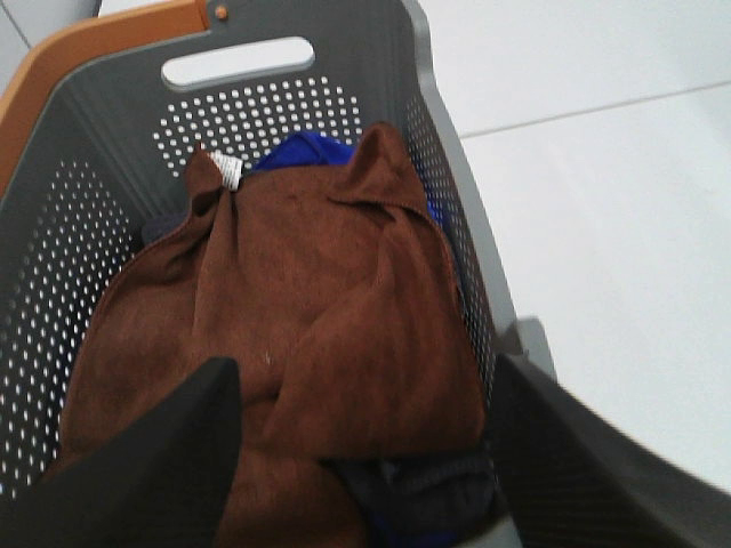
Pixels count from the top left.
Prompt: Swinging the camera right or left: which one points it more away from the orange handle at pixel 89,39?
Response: right

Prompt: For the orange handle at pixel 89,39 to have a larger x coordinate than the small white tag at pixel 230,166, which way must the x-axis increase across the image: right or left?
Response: left

